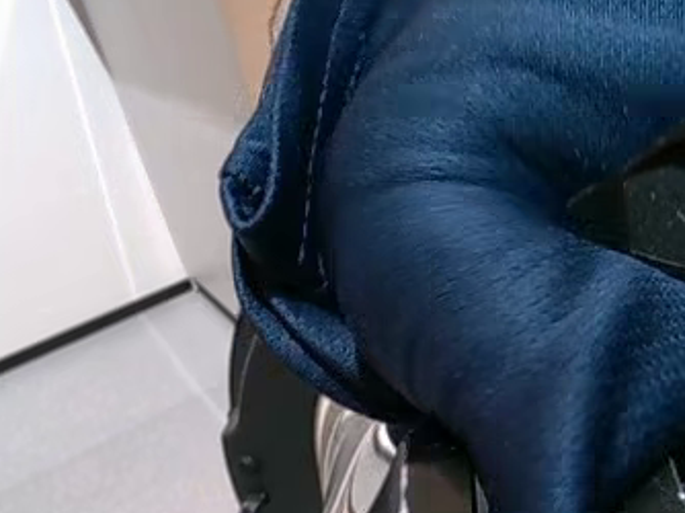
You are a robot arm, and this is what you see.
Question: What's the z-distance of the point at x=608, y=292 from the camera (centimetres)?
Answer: 9.1

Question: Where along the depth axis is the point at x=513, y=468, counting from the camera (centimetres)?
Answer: 8.4

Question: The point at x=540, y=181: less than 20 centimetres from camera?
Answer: Yep.

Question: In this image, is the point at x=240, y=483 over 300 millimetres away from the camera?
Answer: Yep.

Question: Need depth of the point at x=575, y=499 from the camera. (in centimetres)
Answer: 7.9

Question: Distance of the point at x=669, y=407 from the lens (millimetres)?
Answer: 86

